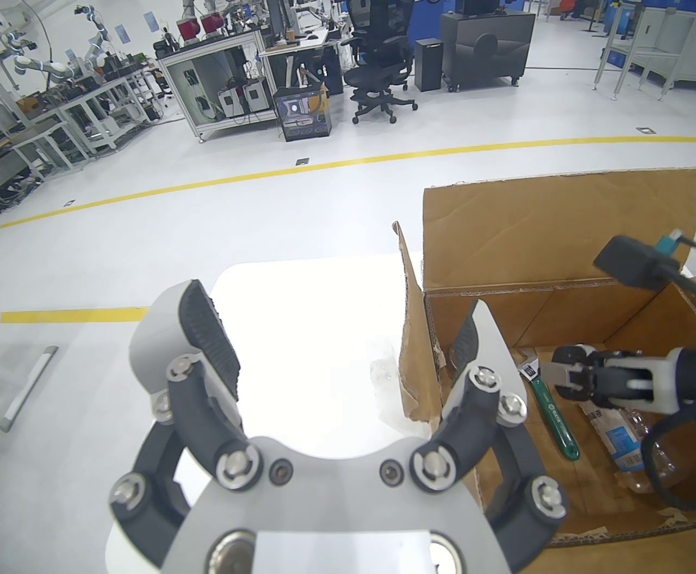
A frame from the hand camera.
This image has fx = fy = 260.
<question>Taking depth into account, what's the distance between the spot at column 100, row 229 and the spot at column 278, row 28 in cm? No need to be exact. Just the number.</question>
<answer>235</answer>
<question>Camera-to-spot at column 235, row 154 range in cm? No need to be exact. Just the number.</question>
<answer>259</answer>
<question>How far back from the lens is the spot at column 356, row 124 in cm? No need to be exact. Just the number.</question>
<answer>260</answer>
<question>From this vantage point, how far off is the spot at column 598, row 329 in cm? No need to be exact. Just the number.</question>
<answer>36</answer>
<question>Depth to the spot at column 277, row 337, please. In cm, please. No need to be exact. Just the number.</question>
<answer>50</answer>
<question>From the camera's point of view, which is nearer: the spot at column 551, row 324 or the spot at column 278, row 28?</question>
<answer>spot at column 551, row 324</answer>
<question>Looking at this photo, what's the depth of the spot at column 100, row 229 in cm? No need to be exact. Just the number.</question>
<answer>212</answer>
<question>How far from the spot at column 235, row 154 is the spot at column 356, row 124 in cm? No need to be exact. Just the number.</question>
<answer>126</answer>
